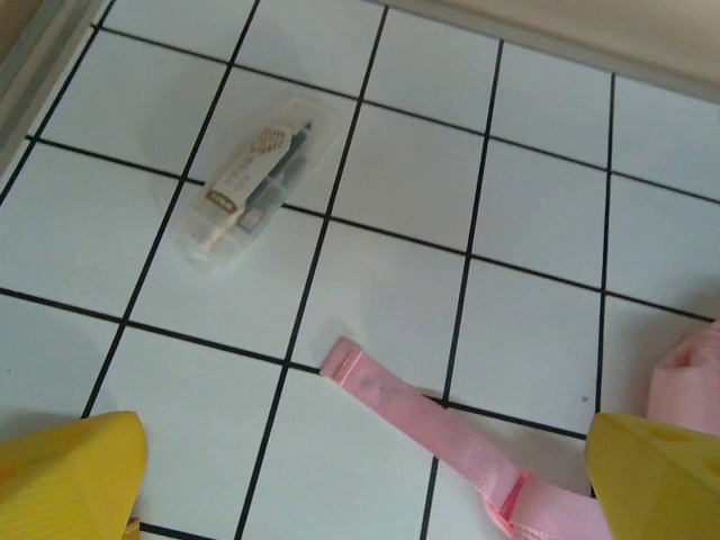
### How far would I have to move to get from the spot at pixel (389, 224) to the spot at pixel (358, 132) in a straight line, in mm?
Roughly 75 millimetres.

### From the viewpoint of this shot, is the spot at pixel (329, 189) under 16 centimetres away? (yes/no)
No.

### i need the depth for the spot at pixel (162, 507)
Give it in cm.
Roughly 23.6 centimetres.

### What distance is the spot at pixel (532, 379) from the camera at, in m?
Roughly 0.284 metres.

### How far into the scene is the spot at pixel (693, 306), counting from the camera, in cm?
Roughly 31.5 centimetres.

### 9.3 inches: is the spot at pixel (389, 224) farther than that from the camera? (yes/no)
Yes.

